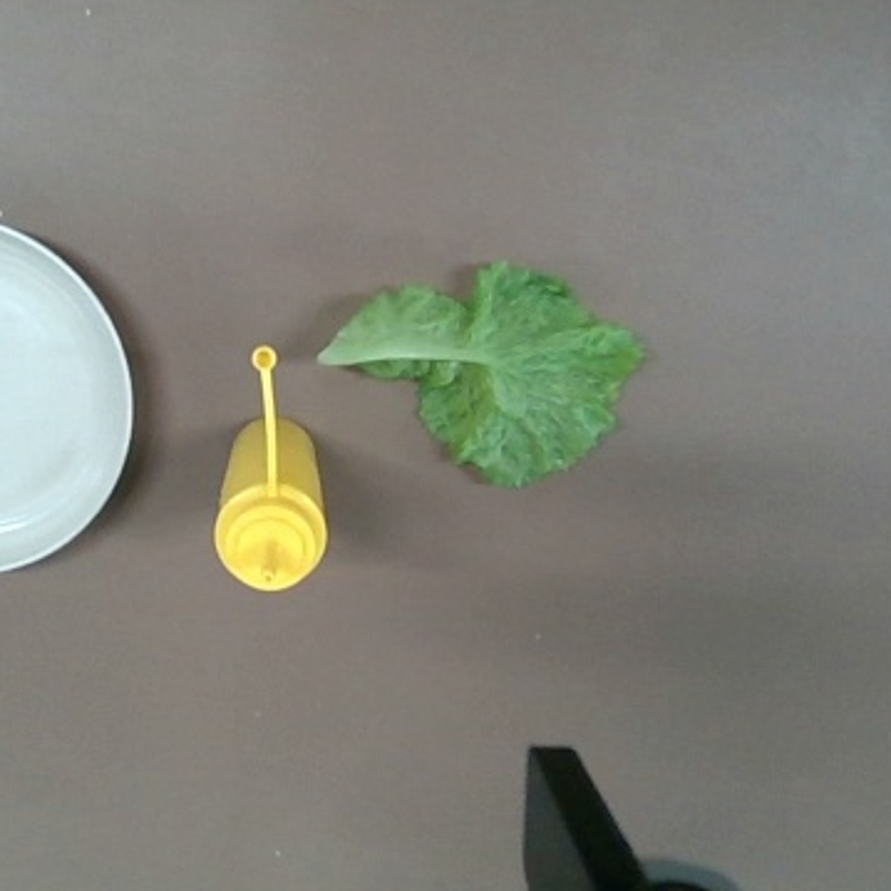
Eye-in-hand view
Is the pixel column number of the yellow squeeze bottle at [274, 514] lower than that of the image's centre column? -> Yes
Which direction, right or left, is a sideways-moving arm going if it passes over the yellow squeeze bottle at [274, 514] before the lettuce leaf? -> Right
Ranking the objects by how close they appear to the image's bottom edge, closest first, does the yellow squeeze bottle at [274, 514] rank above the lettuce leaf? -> Yes
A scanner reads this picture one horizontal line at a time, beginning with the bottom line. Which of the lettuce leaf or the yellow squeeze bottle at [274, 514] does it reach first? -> The yellow squeeze bottle
